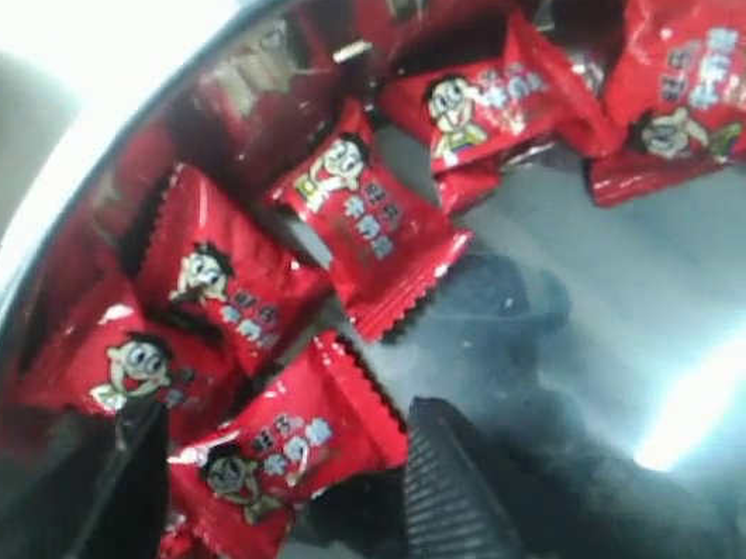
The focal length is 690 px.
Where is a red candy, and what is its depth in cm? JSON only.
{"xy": [318, 430], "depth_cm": 13.1}
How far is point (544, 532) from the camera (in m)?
0.08
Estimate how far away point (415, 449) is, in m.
0.11
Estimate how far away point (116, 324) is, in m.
0.13
